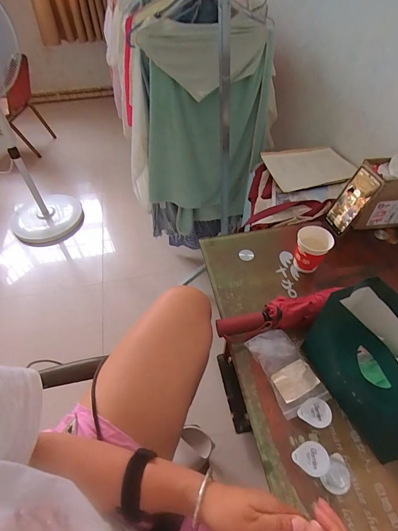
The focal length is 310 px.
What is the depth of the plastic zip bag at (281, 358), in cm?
53.4
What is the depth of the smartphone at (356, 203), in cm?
73.3
